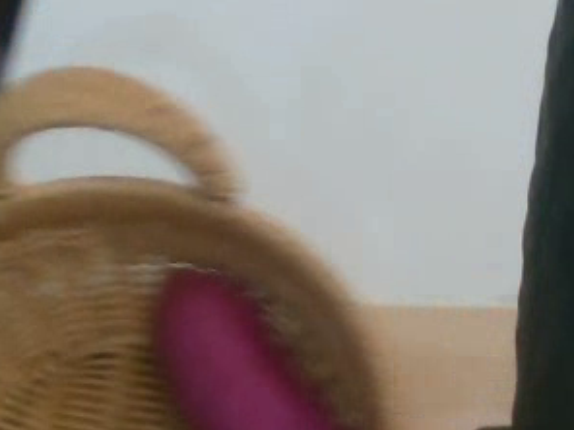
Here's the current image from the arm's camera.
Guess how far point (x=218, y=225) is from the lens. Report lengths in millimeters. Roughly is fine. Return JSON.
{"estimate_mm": 476}
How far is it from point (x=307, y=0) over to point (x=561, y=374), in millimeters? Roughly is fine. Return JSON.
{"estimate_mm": 478}
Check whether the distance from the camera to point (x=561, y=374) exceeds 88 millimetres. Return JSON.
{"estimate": true}
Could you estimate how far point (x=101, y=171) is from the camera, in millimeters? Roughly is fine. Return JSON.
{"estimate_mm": 579}
